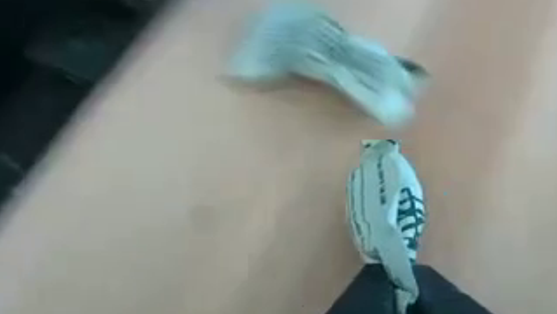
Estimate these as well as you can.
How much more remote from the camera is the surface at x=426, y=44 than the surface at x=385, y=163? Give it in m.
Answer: 0.028 meters
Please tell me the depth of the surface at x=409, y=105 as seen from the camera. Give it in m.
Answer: 0.130 meters
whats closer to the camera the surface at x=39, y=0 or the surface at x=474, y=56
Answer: The surface at x=474, y=56
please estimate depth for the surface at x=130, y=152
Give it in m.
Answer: 0.136 meters
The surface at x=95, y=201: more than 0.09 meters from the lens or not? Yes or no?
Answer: Yes
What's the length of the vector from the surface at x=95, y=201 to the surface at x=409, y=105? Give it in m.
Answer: 0.073 meters
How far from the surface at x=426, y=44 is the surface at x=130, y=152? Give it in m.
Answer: 0.075 meters
